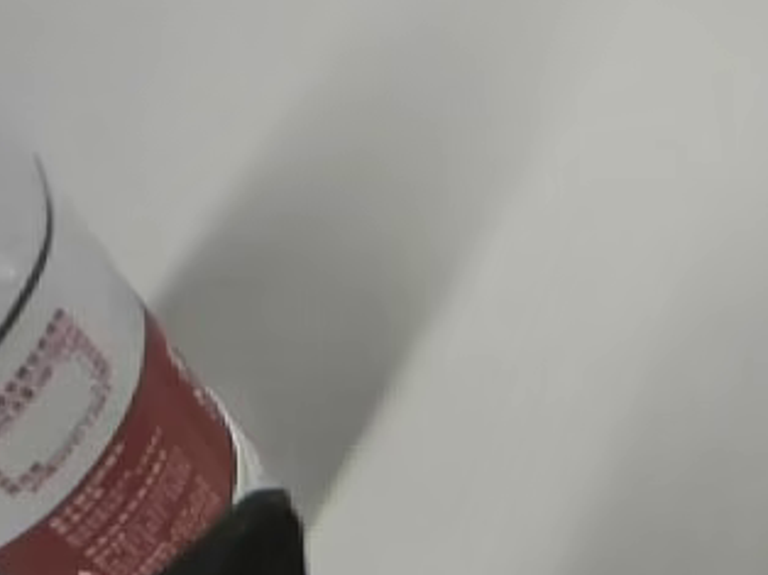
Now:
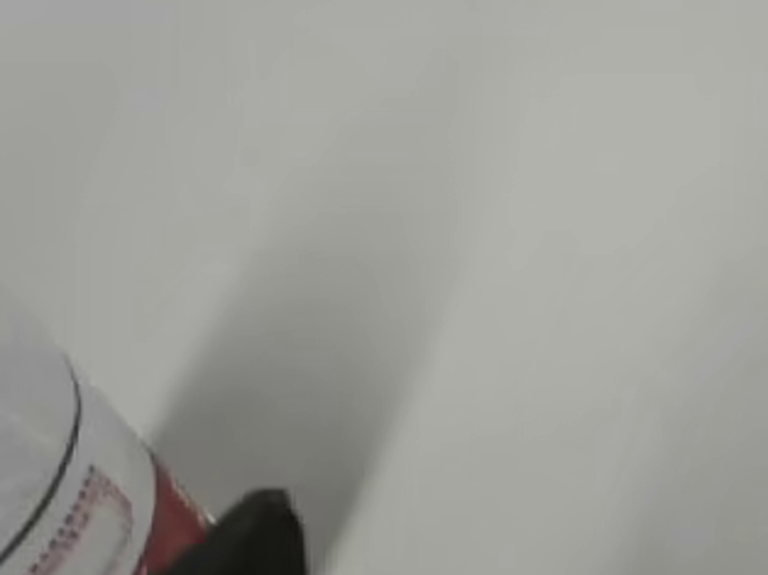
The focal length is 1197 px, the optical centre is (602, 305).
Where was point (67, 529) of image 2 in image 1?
[19, 385]
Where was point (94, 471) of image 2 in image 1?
[62, 316]
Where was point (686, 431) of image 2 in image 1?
out of view
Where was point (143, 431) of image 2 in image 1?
[144, 296]
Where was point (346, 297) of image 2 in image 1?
[396, 170]
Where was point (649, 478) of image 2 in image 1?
[721, 420]
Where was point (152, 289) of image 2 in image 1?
[179, 134]
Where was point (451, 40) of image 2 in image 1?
out of view
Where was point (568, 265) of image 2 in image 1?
[654, 166]
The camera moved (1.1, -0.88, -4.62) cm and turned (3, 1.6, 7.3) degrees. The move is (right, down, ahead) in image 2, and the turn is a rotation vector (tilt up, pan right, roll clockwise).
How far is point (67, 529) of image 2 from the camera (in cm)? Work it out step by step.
Match in image 1: (19, 385)
Lens distortion: small
Without the rotation = (19, 385) rotated by (-3, -1.6, -7.3) degrees = (-8, 527)
Parallax in x = -8 - 67 = -75 px
Pixels from centre = -8 - 602 = -610 px
Depth = (focal length * move right - pixels from centre * move ahead) / parallax = (1197 * 1.1 - (-610) * (-4.62)) / (-75) = (1316.7 - 2818.2) / (-75) = -1501.5 / (-75) = 20.0 cm
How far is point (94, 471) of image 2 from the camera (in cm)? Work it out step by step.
Match in image 1: (62, 316)
Lens distortion: small
Without the rotation = (62, 316) rotated by (-3, -1.6, -7.3) degrees = (29, 451)
Parallax in x = 29 - 94 = -65 px
Pixels from centre = 29 - 602 = -573 px
Depth = (focal length * move right - pixels from centre * move ahead) / parallax = (1197 * 1.1 - (-573) * (-4.62)) / (-65) = (1316.7 - 2647.26) / (-65) = -1330.56 / (-65) = 20.5 cm
